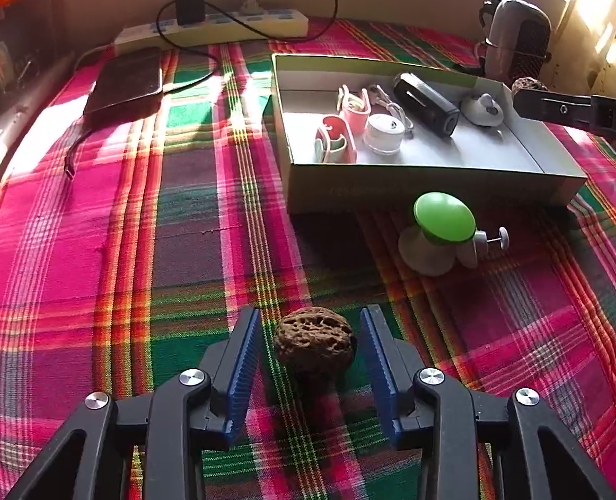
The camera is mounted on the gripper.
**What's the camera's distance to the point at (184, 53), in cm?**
Around 32.1 cm.

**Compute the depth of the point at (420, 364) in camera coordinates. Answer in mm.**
Somewhere near 86 mm.

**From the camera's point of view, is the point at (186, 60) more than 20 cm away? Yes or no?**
Yes

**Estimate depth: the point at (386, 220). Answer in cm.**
It's 18.3 cm away.

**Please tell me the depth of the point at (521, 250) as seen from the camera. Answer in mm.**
Its depth is about 181 mm.

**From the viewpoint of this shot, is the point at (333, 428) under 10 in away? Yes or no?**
Yes

